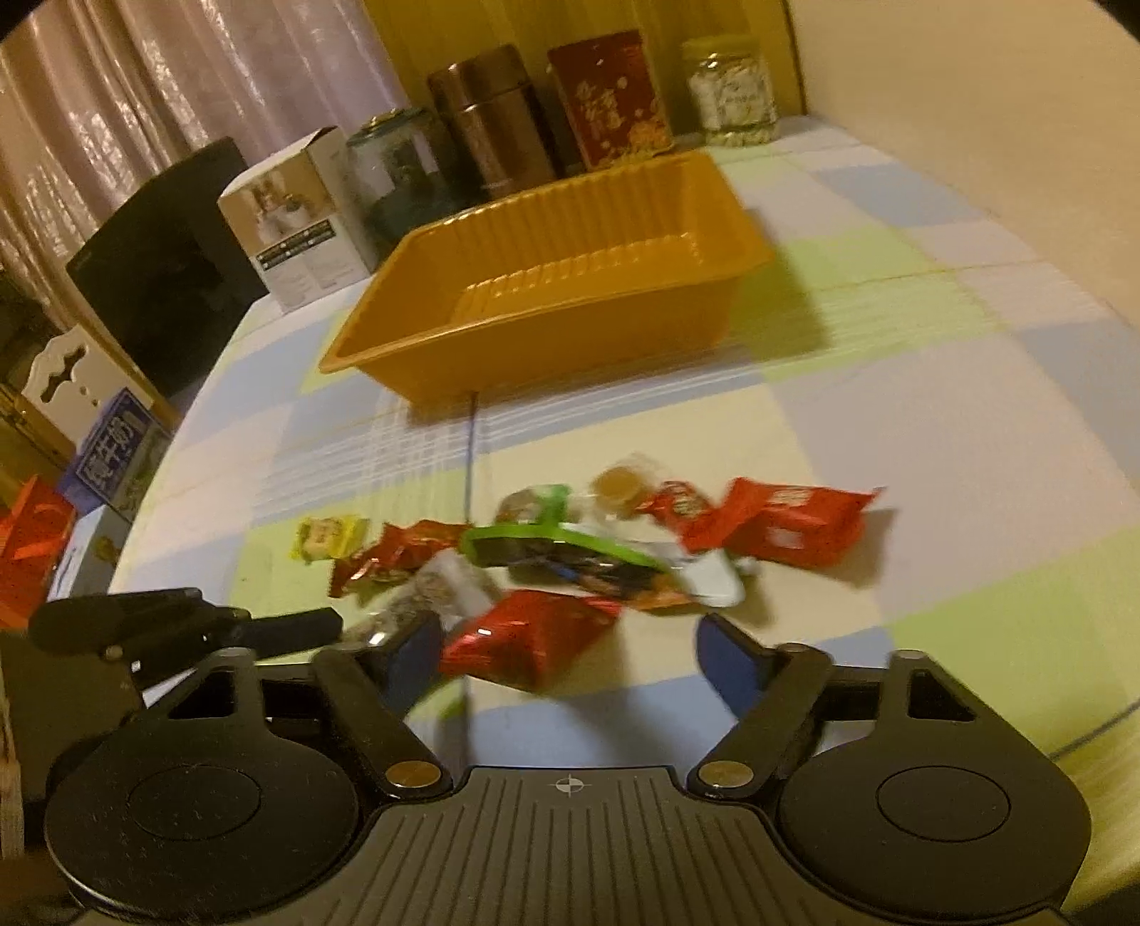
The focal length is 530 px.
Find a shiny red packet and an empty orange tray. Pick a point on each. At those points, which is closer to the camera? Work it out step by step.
Shiny red packet: pixel (527, 633), depth ~ 16.8 cm
Empty orange tray: pixel (570, 342), depth ~ 29.3 cm
Depths: 16.8 < 29.3
Closer: shiny red packet
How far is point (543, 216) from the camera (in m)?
0.401
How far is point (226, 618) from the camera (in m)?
0.175
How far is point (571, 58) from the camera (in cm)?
42.8
